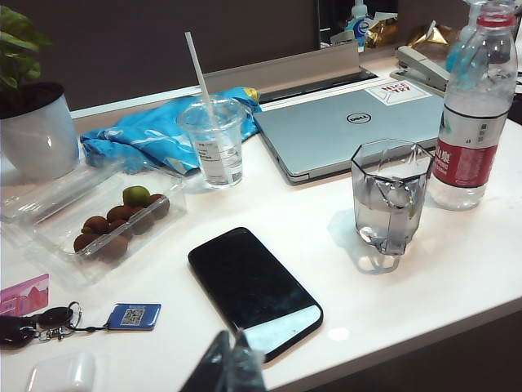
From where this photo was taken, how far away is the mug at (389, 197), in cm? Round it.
approx. 35 cm
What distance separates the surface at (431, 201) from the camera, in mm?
approx. 475 mm
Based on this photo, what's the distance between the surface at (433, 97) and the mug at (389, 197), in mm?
approx. 399 mm
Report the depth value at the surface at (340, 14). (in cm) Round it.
approx. 106 cm
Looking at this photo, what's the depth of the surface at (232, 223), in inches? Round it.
approx. 19 in
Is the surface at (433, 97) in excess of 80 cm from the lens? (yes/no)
no
